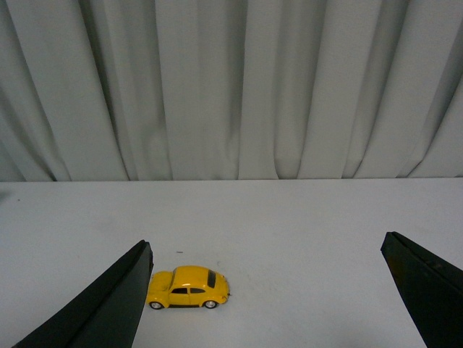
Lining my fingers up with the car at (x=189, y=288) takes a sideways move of 2 inches to the left.
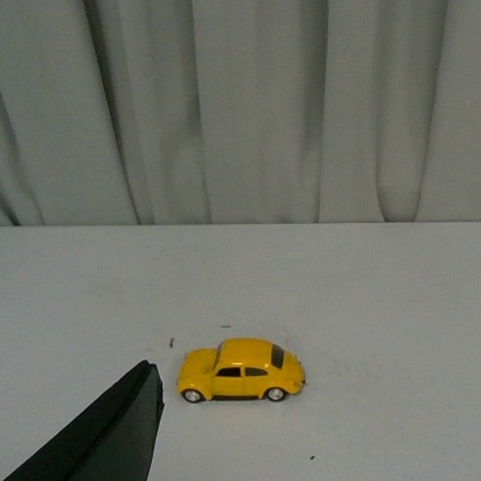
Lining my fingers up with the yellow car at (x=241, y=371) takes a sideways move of 2 inches to the left.
